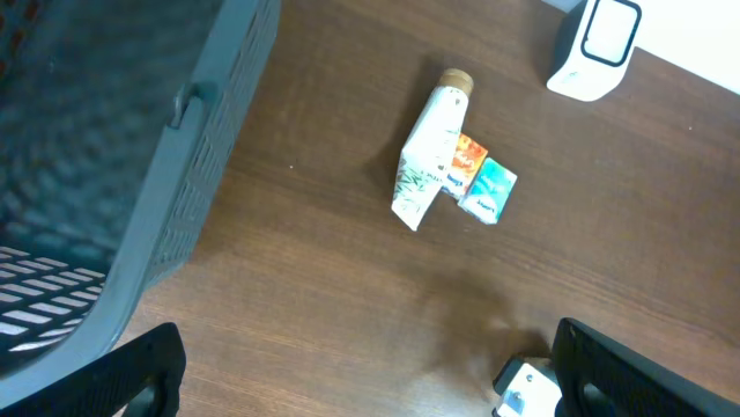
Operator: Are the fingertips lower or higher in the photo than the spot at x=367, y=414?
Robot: higher
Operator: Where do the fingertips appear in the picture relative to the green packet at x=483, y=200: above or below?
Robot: below
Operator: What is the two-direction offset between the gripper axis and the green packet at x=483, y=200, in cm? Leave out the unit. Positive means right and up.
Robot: 14.5, -13.3
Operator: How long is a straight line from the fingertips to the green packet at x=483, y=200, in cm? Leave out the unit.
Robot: 42.2
